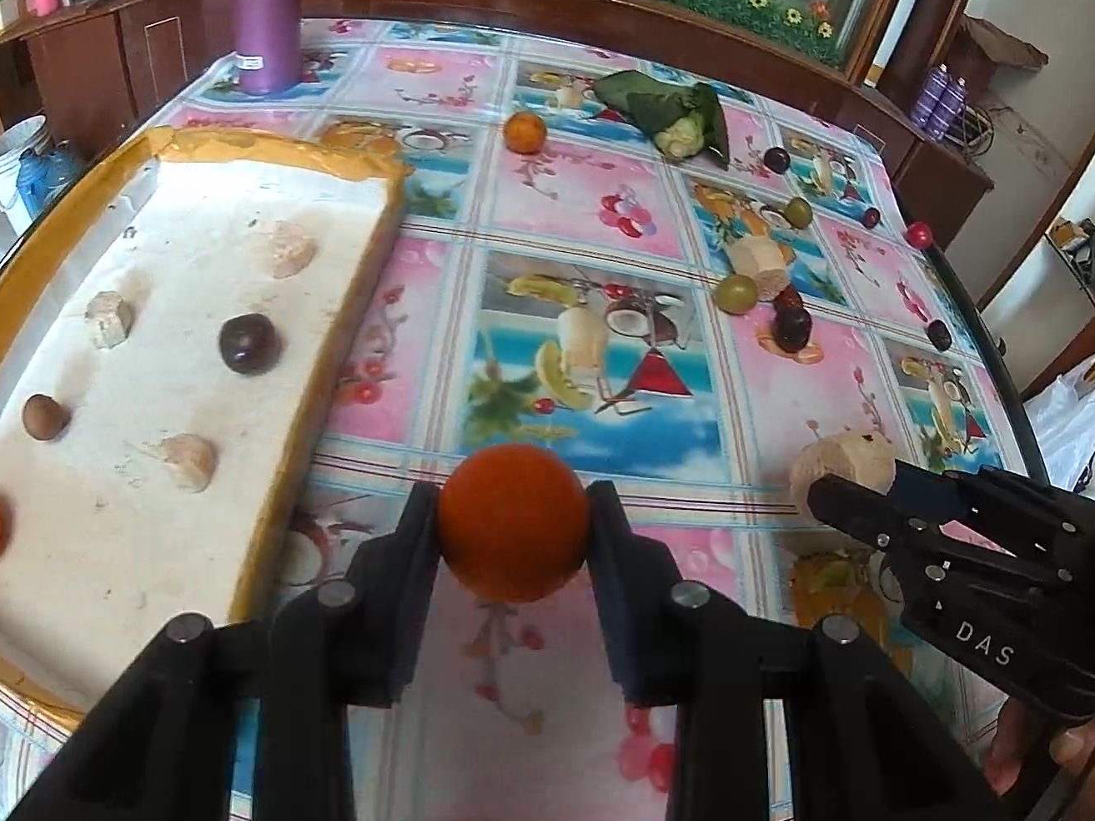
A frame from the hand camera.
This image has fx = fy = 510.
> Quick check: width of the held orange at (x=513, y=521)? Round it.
I'd estimate 0.03 m.
